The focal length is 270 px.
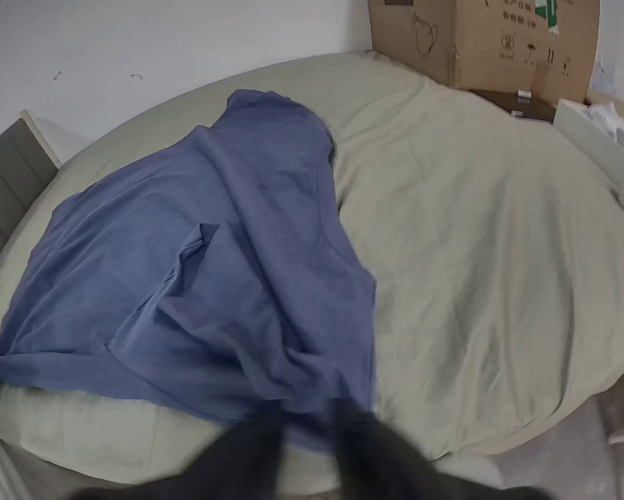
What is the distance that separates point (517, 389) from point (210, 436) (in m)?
0.215

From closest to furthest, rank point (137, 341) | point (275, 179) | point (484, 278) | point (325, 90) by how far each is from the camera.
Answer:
point (137, 341) → point (484, 278) → point (275, 179) → point (325, 90)

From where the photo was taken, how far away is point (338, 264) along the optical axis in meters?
0.199

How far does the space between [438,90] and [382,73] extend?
0.182 metres

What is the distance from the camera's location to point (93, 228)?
1.116 feet

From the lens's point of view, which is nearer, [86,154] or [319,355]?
[319,355]

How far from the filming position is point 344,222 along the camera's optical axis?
0.260 m

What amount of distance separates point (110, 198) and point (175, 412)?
16.40 inches

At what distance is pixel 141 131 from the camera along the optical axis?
68.0 centimetres

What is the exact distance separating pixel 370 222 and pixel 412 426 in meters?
0.180

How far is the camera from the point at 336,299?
17.7 centimetres

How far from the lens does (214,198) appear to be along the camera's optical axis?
313mm

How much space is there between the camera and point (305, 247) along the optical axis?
0.716 ft

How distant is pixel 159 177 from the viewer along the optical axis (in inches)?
14.99

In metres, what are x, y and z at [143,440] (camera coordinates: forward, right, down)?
(0.149, -0.134, 0.144)

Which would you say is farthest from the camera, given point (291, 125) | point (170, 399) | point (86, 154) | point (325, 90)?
point (86, 154)

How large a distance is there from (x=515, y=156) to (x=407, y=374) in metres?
0.352

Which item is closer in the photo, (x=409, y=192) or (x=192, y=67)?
(x=409, y=192)

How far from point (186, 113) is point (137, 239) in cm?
53.1

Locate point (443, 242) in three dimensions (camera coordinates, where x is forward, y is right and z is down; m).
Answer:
(0.230, 0.119, -0.010)

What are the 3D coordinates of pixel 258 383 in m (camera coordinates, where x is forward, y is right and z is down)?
(0.143, -0.031, 0.077)

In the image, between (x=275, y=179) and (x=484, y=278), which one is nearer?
(x=484, y=278)

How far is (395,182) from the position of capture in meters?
0.292
